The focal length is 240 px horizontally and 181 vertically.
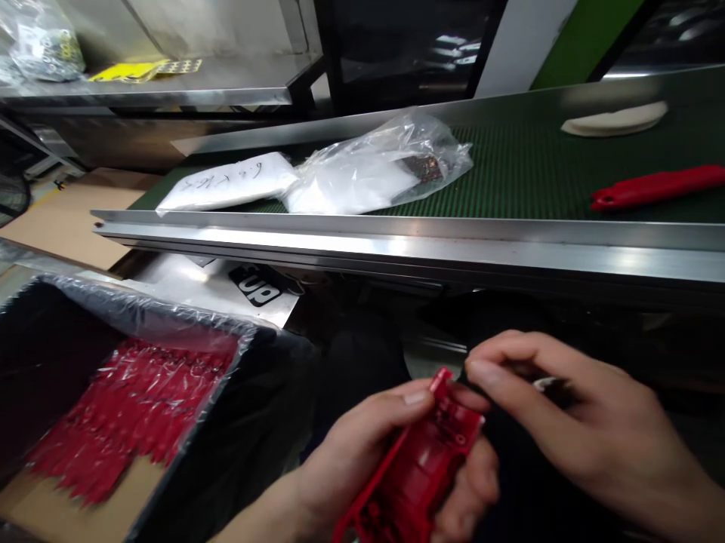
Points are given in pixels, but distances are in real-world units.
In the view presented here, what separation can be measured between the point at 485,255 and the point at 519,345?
0.142 metres

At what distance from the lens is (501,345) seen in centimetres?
14.5

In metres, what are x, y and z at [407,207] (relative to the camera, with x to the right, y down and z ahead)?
(0.059, -0.114, 0.327)

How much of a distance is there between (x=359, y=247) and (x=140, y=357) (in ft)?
2.289

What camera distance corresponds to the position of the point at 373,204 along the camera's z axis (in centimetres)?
32.5

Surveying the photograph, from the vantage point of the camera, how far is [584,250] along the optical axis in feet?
0.771

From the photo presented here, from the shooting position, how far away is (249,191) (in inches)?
14.85

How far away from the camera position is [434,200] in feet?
1.077

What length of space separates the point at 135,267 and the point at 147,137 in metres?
0.505

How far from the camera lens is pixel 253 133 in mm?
533

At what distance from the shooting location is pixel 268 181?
38.6 centimetres

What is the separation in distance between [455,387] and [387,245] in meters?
0.184

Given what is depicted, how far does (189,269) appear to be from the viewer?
0.646 m

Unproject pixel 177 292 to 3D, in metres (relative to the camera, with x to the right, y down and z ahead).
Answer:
(-0.495, 0.075, 0.610)

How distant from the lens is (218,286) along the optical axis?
0.610 meters

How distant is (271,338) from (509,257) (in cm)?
35.8

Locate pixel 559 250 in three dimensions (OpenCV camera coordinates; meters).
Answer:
(0.185, -0.026, 0.240)
